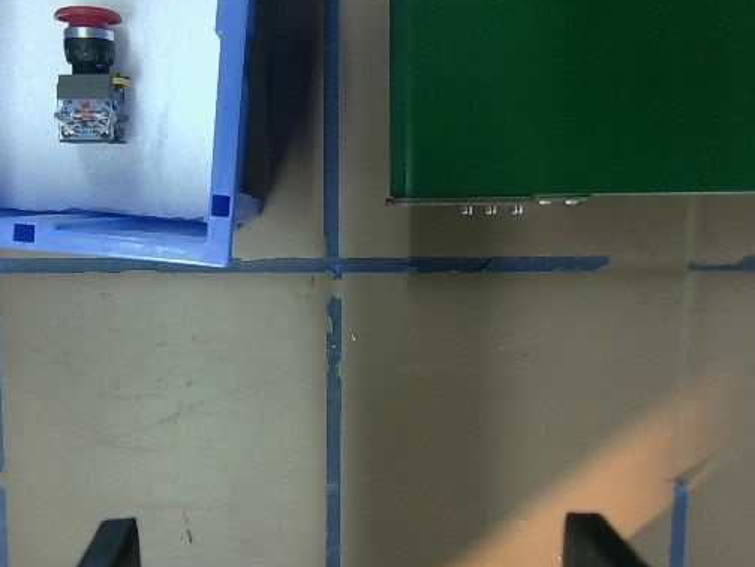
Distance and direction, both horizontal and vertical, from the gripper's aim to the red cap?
5.4 inches to the left; 7.2 inches up
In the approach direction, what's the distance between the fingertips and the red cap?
10.5 inches
